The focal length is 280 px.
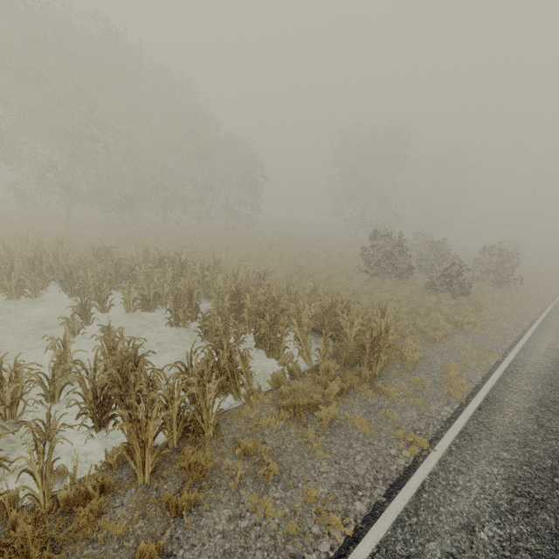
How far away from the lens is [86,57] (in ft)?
73.8

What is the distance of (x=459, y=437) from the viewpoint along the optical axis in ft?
20.2

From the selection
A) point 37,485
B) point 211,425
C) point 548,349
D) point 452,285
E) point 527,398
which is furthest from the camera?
point 452,285

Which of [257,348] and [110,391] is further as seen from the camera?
[257,348]

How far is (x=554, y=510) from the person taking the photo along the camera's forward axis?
468 cm

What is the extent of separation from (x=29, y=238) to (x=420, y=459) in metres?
19.0

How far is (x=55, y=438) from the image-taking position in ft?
17.9

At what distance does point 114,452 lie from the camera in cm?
490

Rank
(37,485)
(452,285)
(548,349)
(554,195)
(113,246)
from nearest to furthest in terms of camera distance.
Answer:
(37,485), (548,349), (113,246), (452,285), (554,195)

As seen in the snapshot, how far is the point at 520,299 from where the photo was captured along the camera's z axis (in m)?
20.2

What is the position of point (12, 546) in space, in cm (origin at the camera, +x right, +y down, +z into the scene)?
(-332, 332, 347)

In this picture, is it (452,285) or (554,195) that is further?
(554,195)

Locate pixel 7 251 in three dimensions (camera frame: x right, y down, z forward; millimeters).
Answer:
(-12632, -1277, 12977)

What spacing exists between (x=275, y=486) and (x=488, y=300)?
20.1m

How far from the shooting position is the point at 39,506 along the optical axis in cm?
373

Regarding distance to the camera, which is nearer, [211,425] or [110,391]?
[211,425]

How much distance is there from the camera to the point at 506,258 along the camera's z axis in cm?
2222

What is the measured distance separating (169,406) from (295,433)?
8.68ft

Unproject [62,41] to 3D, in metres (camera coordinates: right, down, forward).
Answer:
(-16.43, -18.02, 21.16)

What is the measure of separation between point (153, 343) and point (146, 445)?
584 centimetres

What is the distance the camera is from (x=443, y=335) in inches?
473
